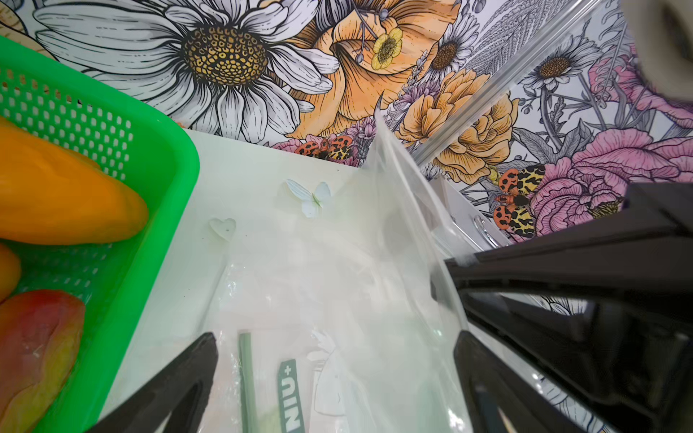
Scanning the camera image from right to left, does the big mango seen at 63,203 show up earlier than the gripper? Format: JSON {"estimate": "no"}
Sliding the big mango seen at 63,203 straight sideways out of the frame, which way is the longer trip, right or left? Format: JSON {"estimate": "right"}
